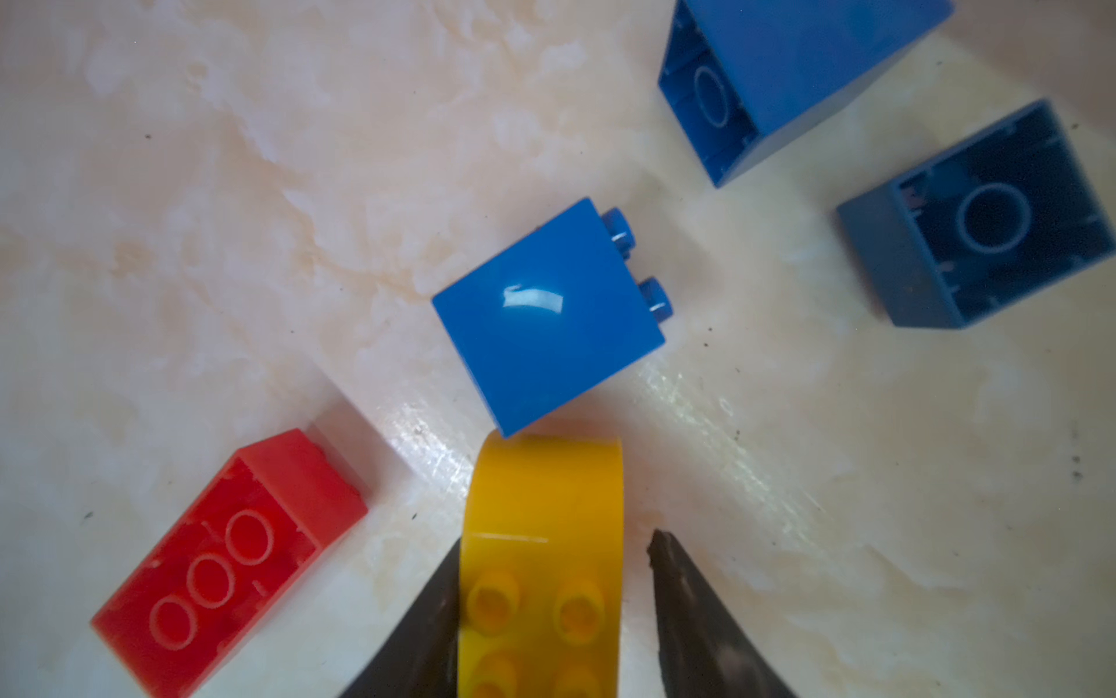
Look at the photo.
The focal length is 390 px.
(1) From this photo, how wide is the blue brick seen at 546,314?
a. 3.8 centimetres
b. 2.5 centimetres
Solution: a. 3.8 centimetres
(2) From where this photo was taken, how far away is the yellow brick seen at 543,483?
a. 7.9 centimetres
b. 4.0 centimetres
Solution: a. 7.9 centimetres
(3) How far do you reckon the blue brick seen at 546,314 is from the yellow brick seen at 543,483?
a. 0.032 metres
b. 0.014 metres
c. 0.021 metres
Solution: a. 0.032 metres
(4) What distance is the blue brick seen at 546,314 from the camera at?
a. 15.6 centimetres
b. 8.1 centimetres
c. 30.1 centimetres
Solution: b. 8.1 centimetres
